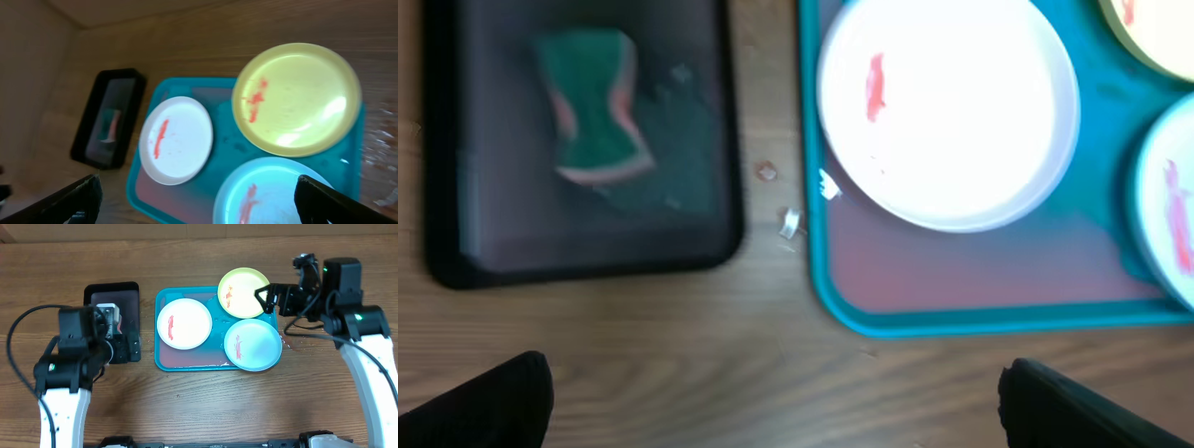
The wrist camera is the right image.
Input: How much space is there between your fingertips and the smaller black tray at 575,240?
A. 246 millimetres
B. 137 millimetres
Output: A
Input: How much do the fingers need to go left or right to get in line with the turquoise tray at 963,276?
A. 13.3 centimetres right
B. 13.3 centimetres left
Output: A
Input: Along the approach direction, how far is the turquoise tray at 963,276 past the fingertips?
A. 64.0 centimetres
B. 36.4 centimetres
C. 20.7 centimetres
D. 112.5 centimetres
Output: C
